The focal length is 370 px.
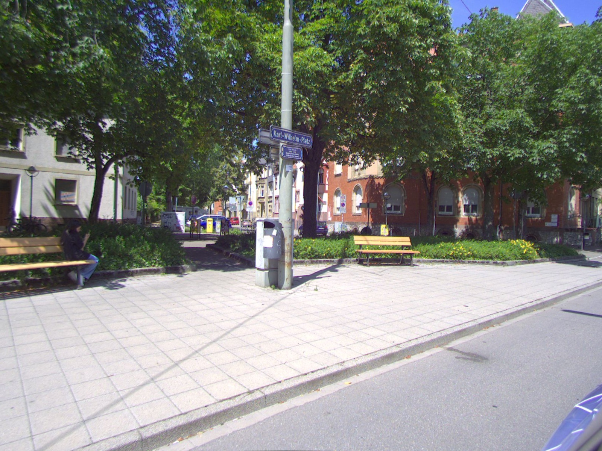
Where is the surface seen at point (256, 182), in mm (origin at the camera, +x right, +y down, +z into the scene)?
(-8910, -8202, 73616)

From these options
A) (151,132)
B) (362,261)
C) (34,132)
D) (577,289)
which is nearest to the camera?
(577,289)

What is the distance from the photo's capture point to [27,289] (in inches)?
231

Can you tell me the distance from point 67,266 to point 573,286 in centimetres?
1110

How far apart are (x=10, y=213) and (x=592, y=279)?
86.5ft

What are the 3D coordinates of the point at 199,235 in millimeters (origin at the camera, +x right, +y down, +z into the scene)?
(-7533, 708, 27463)

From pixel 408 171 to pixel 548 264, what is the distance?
15972 mm

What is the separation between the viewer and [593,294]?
8.87m

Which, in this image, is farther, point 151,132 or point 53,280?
point 151,132

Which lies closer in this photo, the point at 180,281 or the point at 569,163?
the point at 180,281

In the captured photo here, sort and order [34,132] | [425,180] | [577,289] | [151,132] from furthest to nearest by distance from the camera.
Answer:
[425,180], [34,132], [151,132], [577,289]

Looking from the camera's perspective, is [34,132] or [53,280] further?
[34,132]

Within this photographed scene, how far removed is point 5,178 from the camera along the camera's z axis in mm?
21966

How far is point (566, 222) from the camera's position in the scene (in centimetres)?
3010

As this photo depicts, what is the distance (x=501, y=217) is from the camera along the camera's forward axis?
31.6 meters

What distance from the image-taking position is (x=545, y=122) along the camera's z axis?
19.3 metres

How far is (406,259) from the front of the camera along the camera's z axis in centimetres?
1220

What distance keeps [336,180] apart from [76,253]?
3444 centimetres

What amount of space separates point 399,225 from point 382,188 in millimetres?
3332

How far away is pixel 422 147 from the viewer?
12393mm

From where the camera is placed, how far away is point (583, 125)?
45.1 ft

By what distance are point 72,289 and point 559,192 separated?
113 ft

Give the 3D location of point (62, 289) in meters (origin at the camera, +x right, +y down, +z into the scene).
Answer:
(-3.90, 1.01, 5.98)
